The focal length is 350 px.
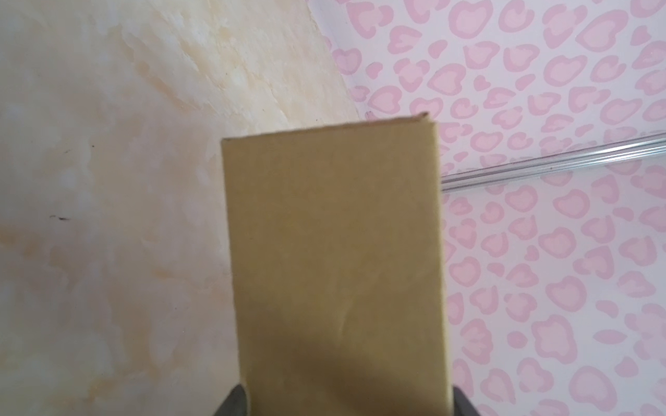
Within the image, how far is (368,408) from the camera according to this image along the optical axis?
0.268ft

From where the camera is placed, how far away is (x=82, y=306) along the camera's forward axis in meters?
0.205

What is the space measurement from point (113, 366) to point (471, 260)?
2.563ft

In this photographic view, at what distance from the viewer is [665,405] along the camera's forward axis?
0.585m

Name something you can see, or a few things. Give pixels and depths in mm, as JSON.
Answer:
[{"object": "cardboard", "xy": [333, 273], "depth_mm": 80}]

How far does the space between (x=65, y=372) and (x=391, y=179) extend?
0.213 metres

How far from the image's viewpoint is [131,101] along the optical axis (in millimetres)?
253

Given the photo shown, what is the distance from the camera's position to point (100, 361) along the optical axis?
0.210m

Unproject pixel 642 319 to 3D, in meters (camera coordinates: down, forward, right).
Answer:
(0.201, 0.651, 0.598)

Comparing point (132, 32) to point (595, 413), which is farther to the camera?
point (595, 413)

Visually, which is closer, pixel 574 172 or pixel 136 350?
pixel 136 350

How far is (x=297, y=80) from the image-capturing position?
0.495 meters

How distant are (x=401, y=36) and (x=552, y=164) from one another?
1.614 ft

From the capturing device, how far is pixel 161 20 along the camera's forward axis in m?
0.289

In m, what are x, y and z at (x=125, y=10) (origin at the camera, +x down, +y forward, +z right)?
(-0.134, 0.258, -0.149)

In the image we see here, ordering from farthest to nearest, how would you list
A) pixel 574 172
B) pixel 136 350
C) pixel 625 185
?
pixel 574 172 → pixel 625 185 → pixel 136 350

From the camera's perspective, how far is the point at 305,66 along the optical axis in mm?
528

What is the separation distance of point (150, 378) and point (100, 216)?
104 millimetres
